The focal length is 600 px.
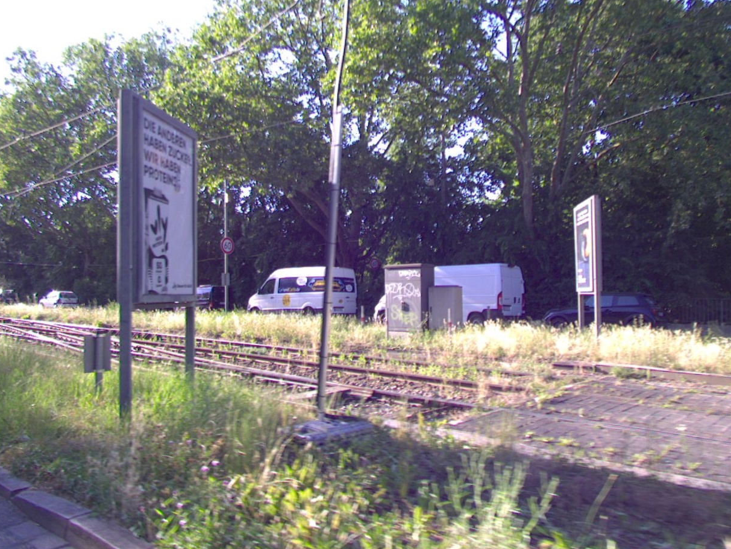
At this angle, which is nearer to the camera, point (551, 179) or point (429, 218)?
point (551, 179)

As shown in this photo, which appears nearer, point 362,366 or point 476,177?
point 362,366

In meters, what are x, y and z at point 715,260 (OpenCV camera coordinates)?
(15.59, -0.58, 26.37)

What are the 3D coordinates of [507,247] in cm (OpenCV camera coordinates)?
(628, -115, 2641)

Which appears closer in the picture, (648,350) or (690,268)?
(648,350)

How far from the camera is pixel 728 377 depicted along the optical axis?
921 cm

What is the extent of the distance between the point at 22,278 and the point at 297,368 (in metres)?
64.1

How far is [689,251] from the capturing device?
23.5 m

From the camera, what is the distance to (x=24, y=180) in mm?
47789

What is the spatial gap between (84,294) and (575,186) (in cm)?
4228

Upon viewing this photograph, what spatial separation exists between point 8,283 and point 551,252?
192 ft

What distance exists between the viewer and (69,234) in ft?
199

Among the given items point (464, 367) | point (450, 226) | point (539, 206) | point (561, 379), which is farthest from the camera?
point (450, 226)

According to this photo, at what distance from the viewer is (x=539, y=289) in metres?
26.3

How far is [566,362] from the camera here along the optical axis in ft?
36.6

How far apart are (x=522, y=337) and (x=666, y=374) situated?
344 centimetres

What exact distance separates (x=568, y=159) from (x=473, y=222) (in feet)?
17.2

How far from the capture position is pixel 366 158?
28.7 m

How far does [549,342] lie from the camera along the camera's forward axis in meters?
12.6

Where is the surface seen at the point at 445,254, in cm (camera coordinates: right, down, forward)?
(413, -99, 3063)

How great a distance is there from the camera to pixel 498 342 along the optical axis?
1262 cm

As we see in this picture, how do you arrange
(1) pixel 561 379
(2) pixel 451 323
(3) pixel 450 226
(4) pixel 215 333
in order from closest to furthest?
(1) pixel 561 379
(2) pixel 451 323
(4) pixel 215 333
(3) pixel 450 226

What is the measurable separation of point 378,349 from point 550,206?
1513cm
